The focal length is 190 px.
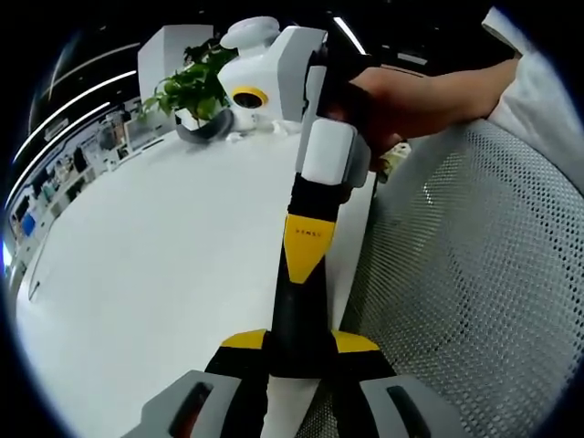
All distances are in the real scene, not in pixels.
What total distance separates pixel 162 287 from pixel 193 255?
0.159 ft

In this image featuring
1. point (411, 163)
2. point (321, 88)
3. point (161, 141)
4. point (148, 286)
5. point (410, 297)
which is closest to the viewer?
point (321, 88)

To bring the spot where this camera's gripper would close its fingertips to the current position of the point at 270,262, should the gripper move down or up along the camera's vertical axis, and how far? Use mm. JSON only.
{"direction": "up", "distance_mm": 25}

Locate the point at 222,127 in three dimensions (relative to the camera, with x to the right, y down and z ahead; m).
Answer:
(-0.233, -0.311, 0.464)

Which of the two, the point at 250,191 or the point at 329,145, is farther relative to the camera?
the point at 250,191

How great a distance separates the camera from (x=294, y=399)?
3.49 inches

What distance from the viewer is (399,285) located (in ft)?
0.462

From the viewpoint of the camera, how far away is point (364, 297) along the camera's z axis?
0.519 feet

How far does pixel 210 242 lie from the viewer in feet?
0.618

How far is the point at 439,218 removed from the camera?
0.421 ft

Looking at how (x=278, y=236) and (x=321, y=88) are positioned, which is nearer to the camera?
(x=321, y=88)

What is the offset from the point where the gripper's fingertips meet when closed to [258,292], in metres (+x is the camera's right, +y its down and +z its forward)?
(-0.033, -0.003, 0.024)

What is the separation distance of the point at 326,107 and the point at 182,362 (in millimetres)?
186

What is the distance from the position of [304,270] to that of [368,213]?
0.465ft

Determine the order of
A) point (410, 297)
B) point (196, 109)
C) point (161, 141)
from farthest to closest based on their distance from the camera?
point (161, 141), point (196, 109), point (410, 297)

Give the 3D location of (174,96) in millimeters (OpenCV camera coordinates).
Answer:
(-376, -407, 363)

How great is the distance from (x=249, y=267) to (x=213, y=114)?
1.775ft

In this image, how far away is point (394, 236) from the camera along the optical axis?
17.4cm

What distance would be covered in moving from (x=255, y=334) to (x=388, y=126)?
0.150 metres

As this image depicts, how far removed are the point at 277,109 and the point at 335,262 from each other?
137mm

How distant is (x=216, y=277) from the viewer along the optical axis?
0.157 m

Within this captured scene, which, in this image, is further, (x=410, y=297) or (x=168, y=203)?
(x=168, y=203)

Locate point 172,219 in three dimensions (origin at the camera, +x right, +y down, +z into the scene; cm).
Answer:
(-17.5, -2.0, 21.8)

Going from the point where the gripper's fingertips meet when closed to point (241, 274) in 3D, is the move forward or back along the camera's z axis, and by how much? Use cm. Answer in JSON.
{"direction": "forward", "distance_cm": 3.6}

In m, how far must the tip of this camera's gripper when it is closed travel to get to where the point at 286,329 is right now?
0.025

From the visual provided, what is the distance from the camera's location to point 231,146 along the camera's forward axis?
1.366 feet

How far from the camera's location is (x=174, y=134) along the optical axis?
0.696m
